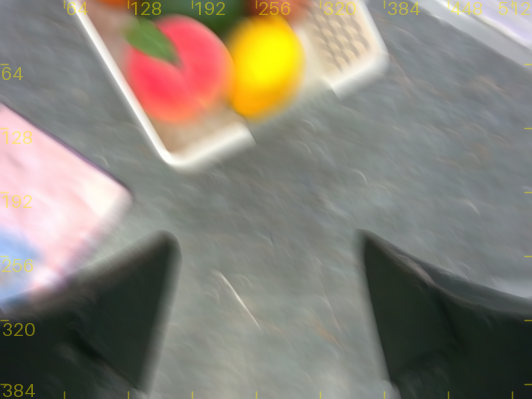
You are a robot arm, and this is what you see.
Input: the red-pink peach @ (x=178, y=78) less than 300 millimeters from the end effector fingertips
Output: Yes.
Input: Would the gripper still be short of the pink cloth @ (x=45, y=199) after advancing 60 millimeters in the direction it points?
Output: Yes.
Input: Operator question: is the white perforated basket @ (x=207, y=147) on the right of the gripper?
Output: No.
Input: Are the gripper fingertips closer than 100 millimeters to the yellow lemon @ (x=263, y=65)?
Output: No.
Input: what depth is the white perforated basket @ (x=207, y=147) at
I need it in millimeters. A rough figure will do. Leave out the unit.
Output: 233
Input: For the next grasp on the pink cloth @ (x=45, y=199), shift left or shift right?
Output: left
